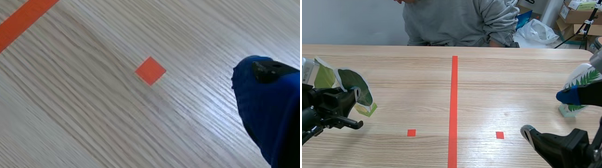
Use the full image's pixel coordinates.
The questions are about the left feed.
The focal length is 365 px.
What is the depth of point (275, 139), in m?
0.097
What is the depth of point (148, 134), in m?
0.298
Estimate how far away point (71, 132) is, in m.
0.293
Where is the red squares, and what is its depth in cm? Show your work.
Position in the image: (150, 71)
Edge pixels: (142, 63), (158, 79)
Apparent size = sqrt((158 - 142)^2 + (79 - 63)^2) = 23 px
True size: about 2.0 cm
Depth = focal length * true size / apparent size = 365 * 2.0 / 23 = 31.7 cm
